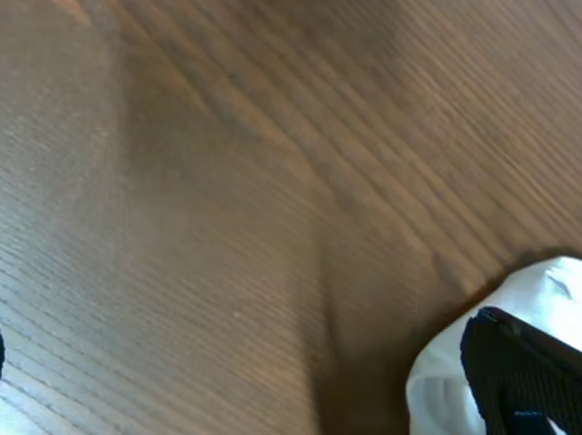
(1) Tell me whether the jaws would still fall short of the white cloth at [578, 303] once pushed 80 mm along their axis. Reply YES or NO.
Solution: YES
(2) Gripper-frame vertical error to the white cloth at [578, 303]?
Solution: down by 152 mm
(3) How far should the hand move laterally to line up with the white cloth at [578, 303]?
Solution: right by 222 mm
